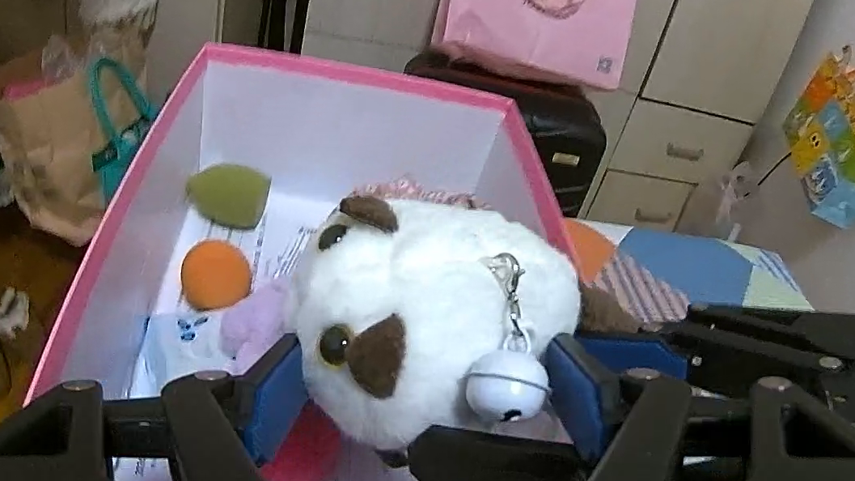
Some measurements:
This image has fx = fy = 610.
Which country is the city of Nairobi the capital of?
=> Nairobi is the capital of Kenya.
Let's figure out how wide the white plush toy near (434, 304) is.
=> Roughly 0.074 metres.
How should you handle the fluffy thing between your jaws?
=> Grip it gently so it isn't crushed, and keep the jaws clear of the metal clasp.
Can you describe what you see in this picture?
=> A gripper is holding a white plush toy with brown patches and a bell over a pink-edged box containing several colorful soft items, with bags and drawers in the background.
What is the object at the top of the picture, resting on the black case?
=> It is a pink bag.
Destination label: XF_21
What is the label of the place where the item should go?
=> XF_21
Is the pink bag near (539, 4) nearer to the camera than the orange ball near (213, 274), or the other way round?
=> Pretty sure it's the orange ball.
